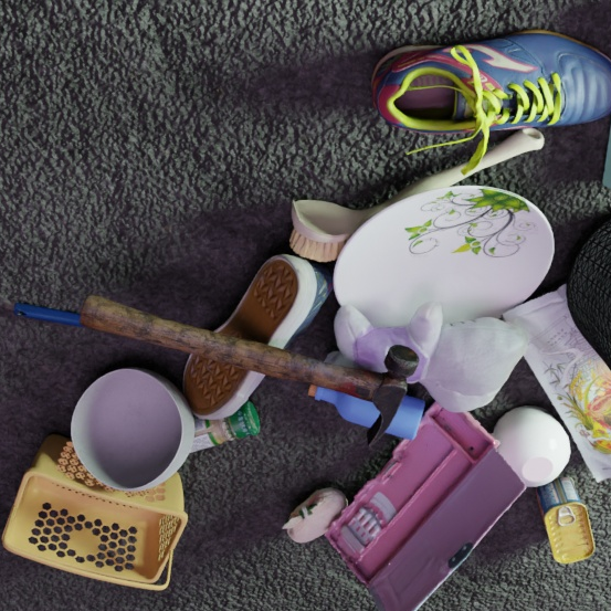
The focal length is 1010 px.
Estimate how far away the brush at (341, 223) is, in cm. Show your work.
Edge pixels: (291, 223), (544, 143)
Physical span across the view ~ 26.5 cm
Span in the image = sqrt((544 - 291)**2 + (223 - 143)**2) = 265 px
Distance = focal length * physical span / span in the image = 1010 * 26.5 / 265 = 101.0 cm
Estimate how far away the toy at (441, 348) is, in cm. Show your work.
Edge pixels: (338, 309), (500, 389)
Physical span across the view ~ 19.4 cm
Span in the image = sqrt((500 - 338)**2 + (389 - 309)**2) = 181 px
Distance = focal length * physical span / span in the image = 1010 * 19.4 / 181 = 108.3 cm
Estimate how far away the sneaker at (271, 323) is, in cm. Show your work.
Edge pixels: (314, 265), (194, 415)
Physical span across the view ~ 20.5 cm
Span in the image = sqrt((314 - 194)**2 + (415 - 265)**2) = 192 px
Distance = focal length * physical span / span in the image = 1010 * 20.5 / 192 = 107.8 cm
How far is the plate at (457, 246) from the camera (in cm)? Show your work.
Edge pixels: (335, 263), (554, 246)
Physical span across the view ~ 22.8 cm
Span in the image = sqrt((554 - 335)**2 + (263 - 246)**2) = 220 px
Distance = focal length * physical span / span in the image = 1010 * 22.8 / 220 = 104.7 cm
